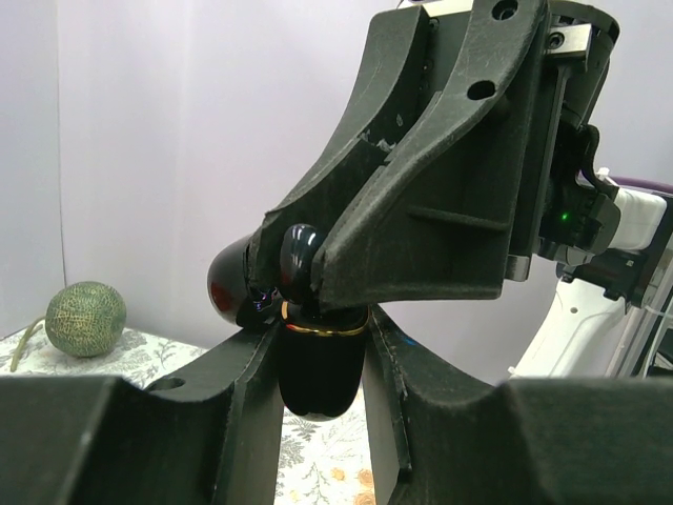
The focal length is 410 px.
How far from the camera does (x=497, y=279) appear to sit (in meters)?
0.134

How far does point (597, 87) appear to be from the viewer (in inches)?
8.91

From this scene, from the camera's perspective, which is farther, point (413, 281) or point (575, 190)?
point (575, 190)

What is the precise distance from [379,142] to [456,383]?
86 mm

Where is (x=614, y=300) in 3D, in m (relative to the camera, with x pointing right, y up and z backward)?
(0.301, -0.046, -0.428)

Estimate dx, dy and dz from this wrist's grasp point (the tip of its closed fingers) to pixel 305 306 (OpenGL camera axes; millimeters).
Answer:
(-5, 5, 42)

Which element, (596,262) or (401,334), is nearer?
(401,334)

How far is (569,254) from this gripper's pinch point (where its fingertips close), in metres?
0.193

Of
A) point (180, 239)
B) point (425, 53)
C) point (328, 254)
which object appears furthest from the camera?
point (180, 239)

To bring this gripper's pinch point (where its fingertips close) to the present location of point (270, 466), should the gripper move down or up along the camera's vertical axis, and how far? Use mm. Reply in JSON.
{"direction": "down", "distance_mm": 30}

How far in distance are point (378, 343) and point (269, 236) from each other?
3.7cm

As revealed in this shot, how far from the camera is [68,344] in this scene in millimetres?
633

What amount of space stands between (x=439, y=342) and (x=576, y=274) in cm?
32.1

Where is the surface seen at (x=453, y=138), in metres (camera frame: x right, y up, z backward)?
(0.034, 0.032, -0.112)

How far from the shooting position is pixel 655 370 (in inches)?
35.57

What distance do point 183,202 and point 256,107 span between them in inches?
8.48

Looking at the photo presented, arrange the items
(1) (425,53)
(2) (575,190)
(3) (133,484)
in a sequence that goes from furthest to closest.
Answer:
1. (2) (575,190)
2. (1) (425,53)
3. (3) (133,484)

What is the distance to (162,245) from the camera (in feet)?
2.535

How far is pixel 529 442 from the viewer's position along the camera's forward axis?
0.104 ft

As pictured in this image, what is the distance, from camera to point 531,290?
676 mm

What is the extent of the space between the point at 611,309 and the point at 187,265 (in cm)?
66.1

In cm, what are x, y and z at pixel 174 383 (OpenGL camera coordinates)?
(-2.7, -2.3, -7.3)

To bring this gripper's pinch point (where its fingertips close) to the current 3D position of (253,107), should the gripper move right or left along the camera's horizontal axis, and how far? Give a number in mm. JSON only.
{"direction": "left", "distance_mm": 119}

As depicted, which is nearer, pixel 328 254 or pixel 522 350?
pixel 328 254

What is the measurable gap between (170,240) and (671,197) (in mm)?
729

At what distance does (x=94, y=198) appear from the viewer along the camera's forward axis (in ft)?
2.533

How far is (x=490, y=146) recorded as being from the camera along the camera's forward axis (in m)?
0.135
